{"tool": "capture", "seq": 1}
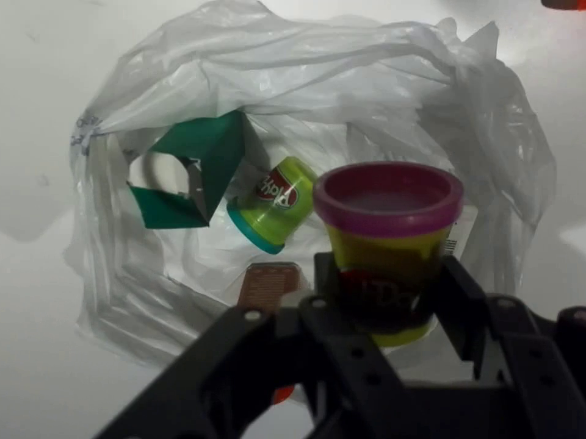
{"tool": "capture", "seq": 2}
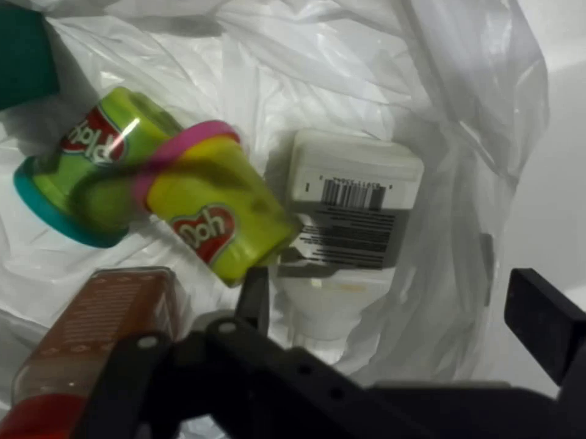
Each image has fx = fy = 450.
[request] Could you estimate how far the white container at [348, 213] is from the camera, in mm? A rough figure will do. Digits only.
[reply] 194
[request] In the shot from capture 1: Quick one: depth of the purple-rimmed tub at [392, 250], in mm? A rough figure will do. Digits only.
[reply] 133
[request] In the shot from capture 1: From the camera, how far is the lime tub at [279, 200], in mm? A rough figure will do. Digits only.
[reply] 296
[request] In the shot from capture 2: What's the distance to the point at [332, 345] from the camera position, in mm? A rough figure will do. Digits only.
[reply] 234
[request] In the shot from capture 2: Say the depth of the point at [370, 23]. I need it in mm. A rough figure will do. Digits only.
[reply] 184
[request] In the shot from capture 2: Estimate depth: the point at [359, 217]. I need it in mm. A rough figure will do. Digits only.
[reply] 195
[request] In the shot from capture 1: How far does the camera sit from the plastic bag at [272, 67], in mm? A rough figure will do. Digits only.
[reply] 255
